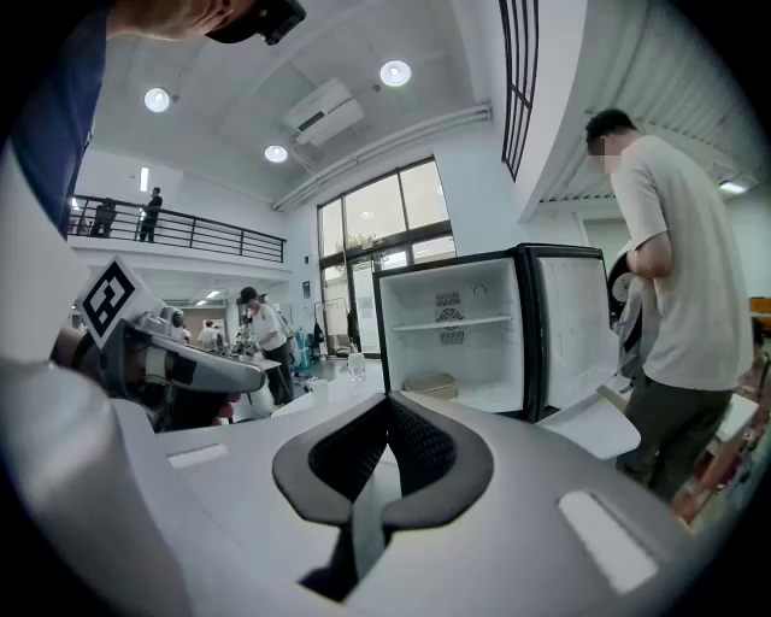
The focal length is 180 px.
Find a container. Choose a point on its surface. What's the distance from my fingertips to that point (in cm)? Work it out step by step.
Where the fingertips would meet: pixel (376, 388), depth ≈ 10.7 cm
Container: pixel (430, 387), depth ≈ 53.0 cm
Forward = object depth − fingertip depth = 53.0 − 10.7 = 42.3 cm
Right of the fingertips ≈ 14.1 cm
Down from the fingertips ≈ 21.0 cm
Total distance = √(forward² + right² + down²) = √(42.3² + 14.1² + 21.0²) = 49.3 cm
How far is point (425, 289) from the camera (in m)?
0.696
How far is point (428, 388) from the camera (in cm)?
52.3
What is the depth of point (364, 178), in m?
4.132
